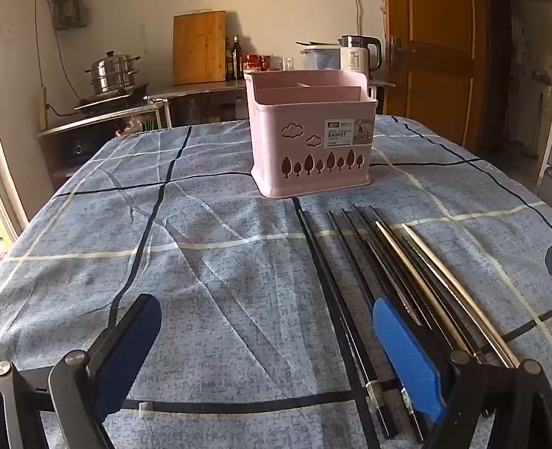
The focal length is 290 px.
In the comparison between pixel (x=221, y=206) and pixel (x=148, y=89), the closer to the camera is pixel (x=221, y=206).
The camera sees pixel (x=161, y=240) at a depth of 27 centimeters.
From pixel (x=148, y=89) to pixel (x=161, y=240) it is 161 centimeters.
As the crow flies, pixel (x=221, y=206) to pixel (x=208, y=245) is 7 centimeters.
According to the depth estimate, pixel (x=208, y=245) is 26 centimeters from the camera.
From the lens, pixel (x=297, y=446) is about 12 centimeters away.
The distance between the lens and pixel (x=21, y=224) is 104 centimeters.
